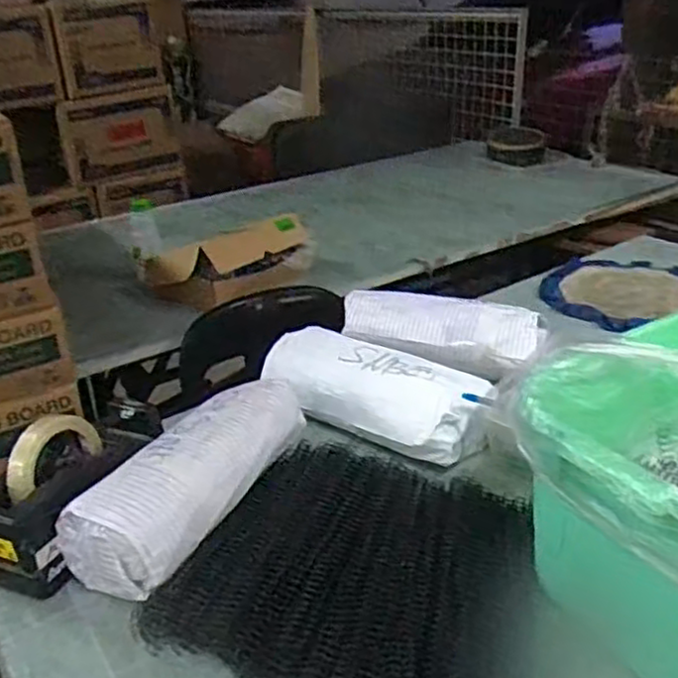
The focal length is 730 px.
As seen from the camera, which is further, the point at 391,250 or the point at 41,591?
the point at 391,250

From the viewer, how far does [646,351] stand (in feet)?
1.998

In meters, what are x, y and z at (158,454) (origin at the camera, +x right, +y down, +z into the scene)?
(-0.176, 0.112, 0.707)

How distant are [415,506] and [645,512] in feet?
0.854

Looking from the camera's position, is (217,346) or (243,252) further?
(243,252)

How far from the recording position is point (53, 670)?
0.604m

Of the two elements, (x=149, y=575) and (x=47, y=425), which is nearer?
(x=149, y=575)

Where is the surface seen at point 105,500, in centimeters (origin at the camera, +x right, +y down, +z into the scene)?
(-20.9, 14.4, 65.0)

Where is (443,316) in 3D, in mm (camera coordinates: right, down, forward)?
(141, -30, 976)

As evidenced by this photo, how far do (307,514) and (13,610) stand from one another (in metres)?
0.291

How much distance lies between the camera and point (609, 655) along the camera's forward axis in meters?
0.549

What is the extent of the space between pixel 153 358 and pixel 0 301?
43.1 centimetres

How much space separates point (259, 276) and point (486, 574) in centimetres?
116.1

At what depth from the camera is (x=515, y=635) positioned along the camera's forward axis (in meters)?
0.568

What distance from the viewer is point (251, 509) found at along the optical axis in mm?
675

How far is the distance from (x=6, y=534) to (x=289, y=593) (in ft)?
0.932

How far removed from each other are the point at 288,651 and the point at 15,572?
278mm

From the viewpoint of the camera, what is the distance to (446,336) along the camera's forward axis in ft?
3.103

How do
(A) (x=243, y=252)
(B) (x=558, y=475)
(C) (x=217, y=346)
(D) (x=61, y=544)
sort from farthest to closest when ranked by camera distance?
(A) (x=243, y=252) → (C) (x=217, y=346) → (D) (x=61, y=544) → (B) (x=558, y=475)

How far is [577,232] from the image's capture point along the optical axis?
2231 mm

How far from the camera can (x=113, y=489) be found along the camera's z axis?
26.07 inches

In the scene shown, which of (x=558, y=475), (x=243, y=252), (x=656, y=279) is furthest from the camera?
(x=243, y=252)

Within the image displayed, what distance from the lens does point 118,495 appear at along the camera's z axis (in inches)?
25.73
